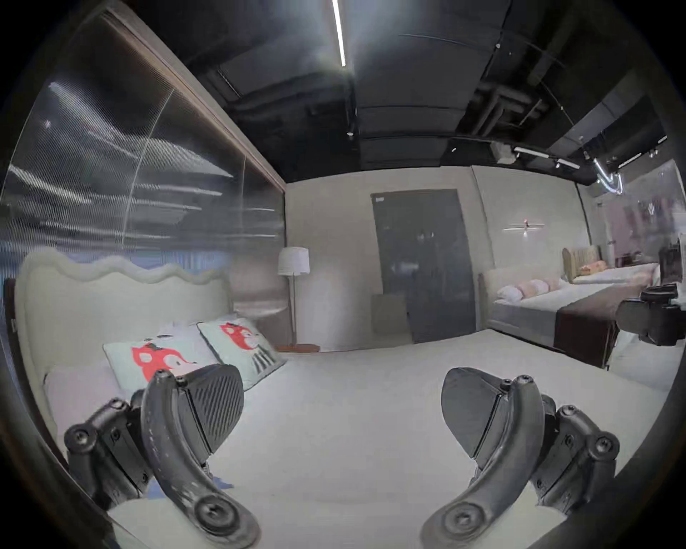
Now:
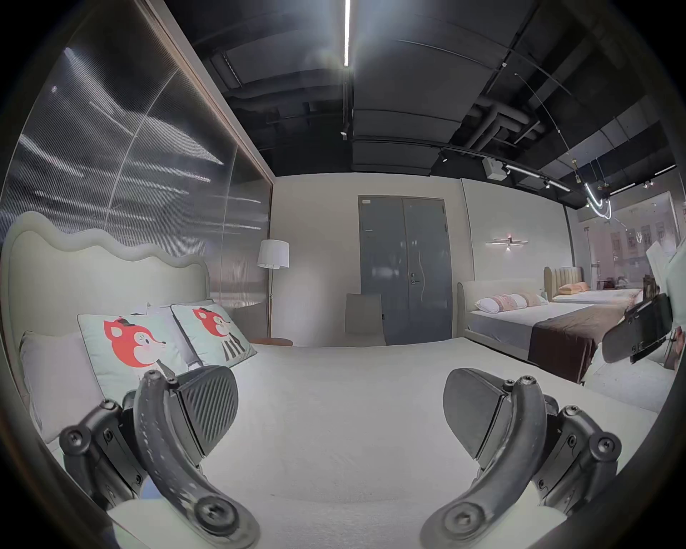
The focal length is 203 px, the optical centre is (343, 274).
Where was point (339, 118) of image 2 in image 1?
[343, 119]
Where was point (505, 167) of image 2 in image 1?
[514, 150]
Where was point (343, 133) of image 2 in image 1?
[349, 133]
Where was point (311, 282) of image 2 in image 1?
[332, 285]
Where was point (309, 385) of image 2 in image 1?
[344, 391]
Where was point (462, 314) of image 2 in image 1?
[485, 305]
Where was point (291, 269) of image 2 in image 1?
[312, 274]
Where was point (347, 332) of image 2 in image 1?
[374, 332]
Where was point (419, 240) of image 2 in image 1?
[436, 233]
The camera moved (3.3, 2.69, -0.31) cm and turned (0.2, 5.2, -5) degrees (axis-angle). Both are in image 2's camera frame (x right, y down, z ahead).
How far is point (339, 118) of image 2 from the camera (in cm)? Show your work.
Same point in image 1: (343, 119)
Lens distortion: too large to triangulate
Estimated depth ≈ 280.4 cm
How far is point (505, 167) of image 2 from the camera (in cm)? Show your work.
Same point in image 1: (514, 150)
Lens distortion: too large to triangulate
Estimated depth ≈ 215.1 cm
